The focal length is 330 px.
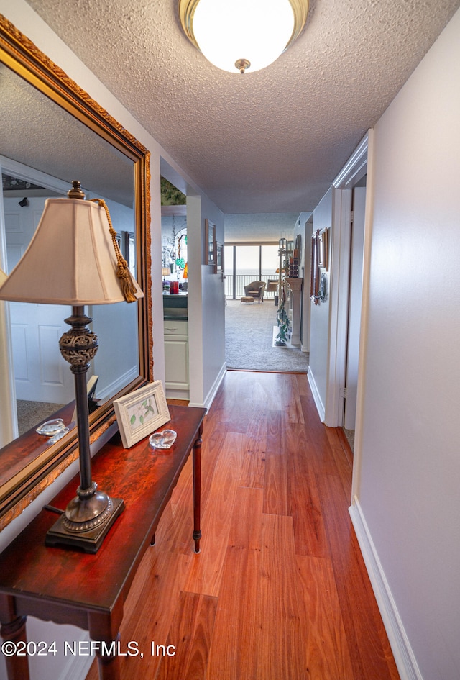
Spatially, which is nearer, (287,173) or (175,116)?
(175,116)

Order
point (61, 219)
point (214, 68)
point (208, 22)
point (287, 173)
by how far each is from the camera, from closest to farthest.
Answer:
point (61, 219), point (208, 22), point (214, 68), point (287, 173)

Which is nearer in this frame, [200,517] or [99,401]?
[99,401]

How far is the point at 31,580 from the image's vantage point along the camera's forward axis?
740 millimetres

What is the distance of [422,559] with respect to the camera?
1.05m

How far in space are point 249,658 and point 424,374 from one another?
46.5 inches

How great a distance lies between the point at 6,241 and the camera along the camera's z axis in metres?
0.85

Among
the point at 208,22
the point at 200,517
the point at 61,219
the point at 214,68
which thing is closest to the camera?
the point at 61,219

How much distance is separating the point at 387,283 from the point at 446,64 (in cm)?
74

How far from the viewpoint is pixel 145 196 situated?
5.38 feet

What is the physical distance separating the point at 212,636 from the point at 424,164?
1.87 m

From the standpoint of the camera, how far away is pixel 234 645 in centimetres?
123

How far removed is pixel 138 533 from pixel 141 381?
0.87 metres

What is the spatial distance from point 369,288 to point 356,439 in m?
0.85

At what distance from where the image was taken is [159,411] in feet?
4.75

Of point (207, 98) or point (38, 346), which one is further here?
point (207, 98)

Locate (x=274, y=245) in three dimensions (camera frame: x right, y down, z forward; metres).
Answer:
(1.69, -3.62, 12.59)

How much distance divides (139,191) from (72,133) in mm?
470

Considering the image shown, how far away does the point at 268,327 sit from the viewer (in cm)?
805

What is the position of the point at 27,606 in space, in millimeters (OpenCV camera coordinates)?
(-446, 588, 728)

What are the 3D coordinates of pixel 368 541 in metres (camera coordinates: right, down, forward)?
(0.67, 0.97, 1.59)

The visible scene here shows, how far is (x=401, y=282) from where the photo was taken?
129 centimetres

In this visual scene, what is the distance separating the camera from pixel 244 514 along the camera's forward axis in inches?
74.6
